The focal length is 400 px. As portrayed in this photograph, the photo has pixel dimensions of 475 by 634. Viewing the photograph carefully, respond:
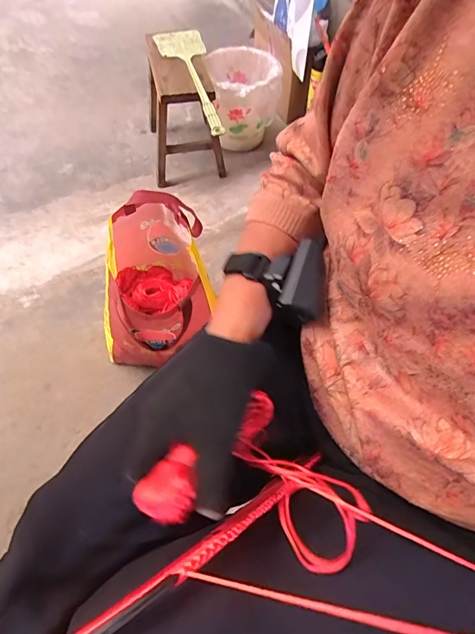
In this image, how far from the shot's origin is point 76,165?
118.2 centimetres

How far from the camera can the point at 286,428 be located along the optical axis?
395mm

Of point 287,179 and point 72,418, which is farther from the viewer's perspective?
point 72,418

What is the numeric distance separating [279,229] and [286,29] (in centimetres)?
103.0

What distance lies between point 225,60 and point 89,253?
0.650m

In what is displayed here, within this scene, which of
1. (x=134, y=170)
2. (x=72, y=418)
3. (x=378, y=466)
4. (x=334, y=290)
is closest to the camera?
(x=378, y=466)

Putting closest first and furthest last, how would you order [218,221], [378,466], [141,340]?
[378,466] → [141,340] → [218,221]

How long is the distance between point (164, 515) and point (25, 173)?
122.4 cm

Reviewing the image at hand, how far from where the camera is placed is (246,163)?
49.45 inches

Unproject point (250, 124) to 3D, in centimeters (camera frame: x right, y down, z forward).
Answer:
(3.7, -56.5, 118.2)

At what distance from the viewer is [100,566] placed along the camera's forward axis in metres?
0.343

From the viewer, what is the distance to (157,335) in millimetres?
690

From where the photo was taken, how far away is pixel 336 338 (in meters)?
0.321

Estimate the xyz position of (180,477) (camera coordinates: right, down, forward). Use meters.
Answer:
(-0.040, 0.112, 0.281)

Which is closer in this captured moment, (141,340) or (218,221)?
(141,340)

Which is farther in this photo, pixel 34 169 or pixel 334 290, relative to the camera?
pixel 34 169

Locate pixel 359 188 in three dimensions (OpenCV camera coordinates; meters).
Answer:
(0.079, -0.083, 0.259)

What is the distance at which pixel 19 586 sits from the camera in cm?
35.9

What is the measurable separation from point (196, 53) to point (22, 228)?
0.663m

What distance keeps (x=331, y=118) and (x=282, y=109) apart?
1.090 metres

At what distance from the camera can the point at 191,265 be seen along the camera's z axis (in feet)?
2.770

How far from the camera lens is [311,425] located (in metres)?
0.400

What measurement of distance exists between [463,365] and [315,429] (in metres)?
0.197
